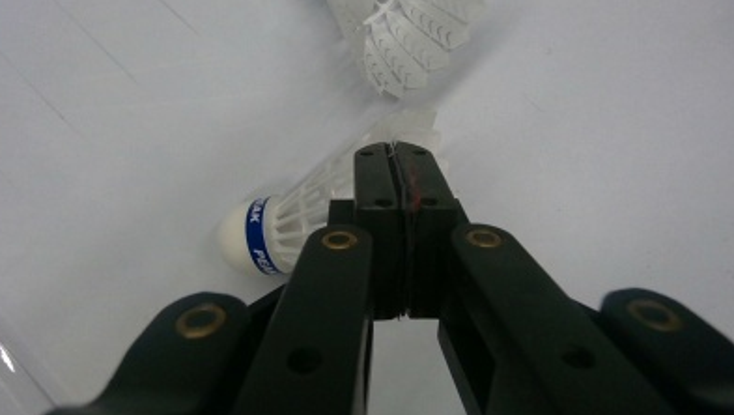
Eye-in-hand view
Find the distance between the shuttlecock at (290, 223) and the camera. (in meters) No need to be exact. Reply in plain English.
Close to 0.12 m.
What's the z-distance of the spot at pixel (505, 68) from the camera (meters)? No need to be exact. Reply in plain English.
It's 0.16 m away.
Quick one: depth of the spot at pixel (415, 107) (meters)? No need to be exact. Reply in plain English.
Around 0.16 m.
